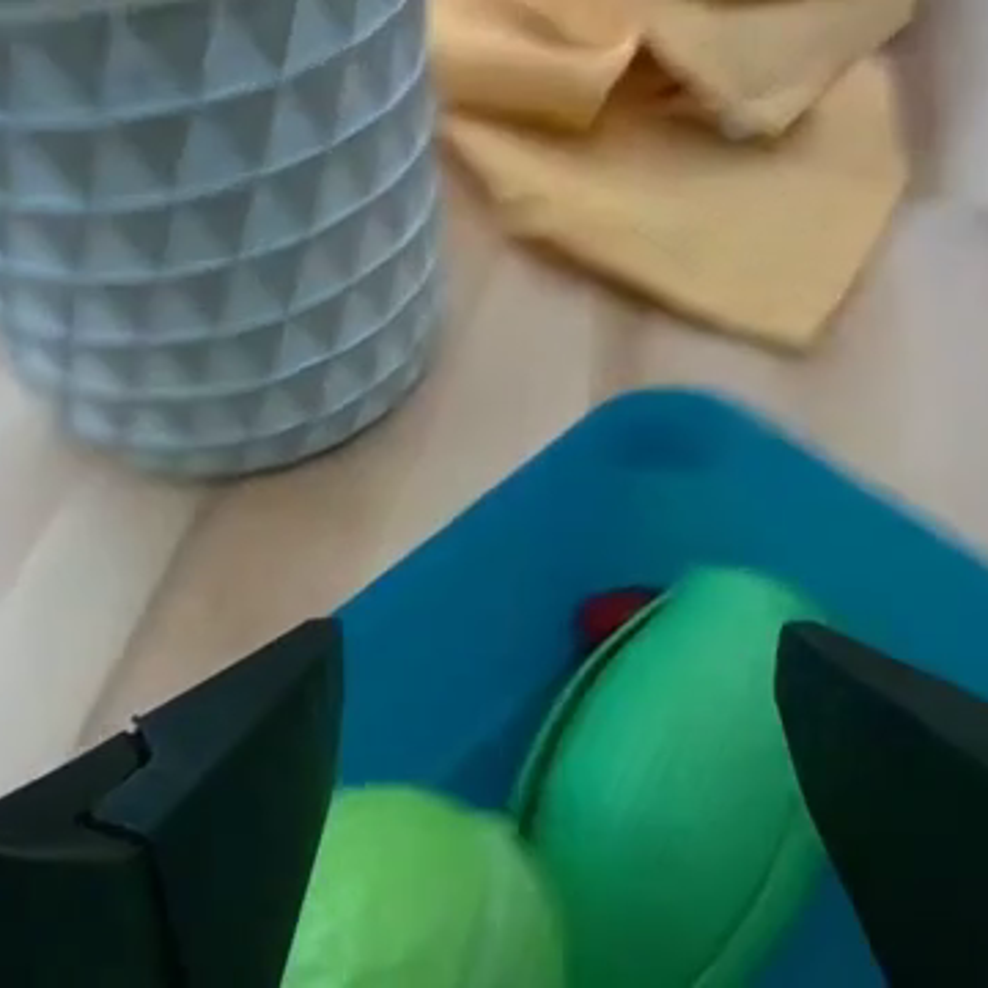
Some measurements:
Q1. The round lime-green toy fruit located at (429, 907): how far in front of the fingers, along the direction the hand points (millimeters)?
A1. Roughly 23 mm.

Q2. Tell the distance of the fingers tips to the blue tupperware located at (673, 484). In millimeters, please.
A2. Roughly 127 mm.

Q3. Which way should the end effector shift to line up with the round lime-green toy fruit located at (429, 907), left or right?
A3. Left.

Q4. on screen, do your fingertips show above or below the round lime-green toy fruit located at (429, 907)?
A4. Above.

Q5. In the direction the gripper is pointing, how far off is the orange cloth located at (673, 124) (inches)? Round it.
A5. Roughly 12 in.

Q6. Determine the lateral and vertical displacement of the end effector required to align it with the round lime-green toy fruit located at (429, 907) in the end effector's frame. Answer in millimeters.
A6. 19 mm left and 62 mm down.

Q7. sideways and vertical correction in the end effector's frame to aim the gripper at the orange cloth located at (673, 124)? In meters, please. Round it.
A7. 0.07 m right and 0.08 m up.

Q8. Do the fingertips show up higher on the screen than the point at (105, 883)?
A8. Yes.

